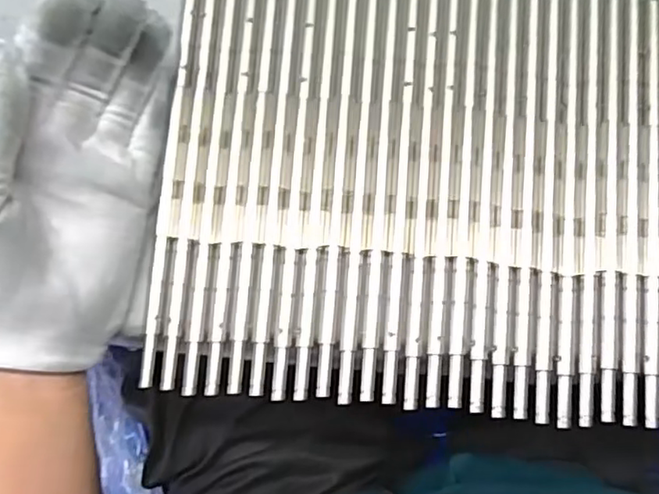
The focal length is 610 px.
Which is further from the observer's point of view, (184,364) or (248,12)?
(248,12)

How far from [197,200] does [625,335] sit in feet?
0.688

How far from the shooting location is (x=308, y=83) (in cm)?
30.1

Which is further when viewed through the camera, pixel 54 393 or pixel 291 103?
pixel 291 103

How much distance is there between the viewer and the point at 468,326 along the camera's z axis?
0.273m

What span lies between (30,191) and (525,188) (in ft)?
0.706

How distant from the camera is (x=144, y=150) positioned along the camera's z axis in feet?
0.961

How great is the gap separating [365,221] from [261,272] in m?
0.054

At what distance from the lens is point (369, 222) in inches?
11.24

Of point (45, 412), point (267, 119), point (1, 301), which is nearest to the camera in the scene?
point (1, 301)

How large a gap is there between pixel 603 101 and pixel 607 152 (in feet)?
0.085

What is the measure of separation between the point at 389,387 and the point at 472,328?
47 mm

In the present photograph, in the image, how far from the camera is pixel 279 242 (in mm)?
287

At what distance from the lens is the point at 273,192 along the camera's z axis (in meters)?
0.292

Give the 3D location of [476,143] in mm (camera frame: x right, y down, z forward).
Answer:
(71, -50, 288)

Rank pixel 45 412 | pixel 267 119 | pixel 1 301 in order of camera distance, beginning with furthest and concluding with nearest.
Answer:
1. pixel 267 119
2. pixel 45 412
3. pixel 1 301

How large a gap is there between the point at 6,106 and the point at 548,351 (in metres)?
0.239

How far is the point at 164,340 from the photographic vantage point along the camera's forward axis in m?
0.283

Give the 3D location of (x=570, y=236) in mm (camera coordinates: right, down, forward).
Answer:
(114, -5, 277)

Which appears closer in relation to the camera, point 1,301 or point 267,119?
point 1,301

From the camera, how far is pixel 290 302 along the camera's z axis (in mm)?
282

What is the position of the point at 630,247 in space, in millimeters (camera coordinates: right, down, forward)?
(143, 0, 274)

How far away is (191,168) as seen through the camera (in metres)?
0.297
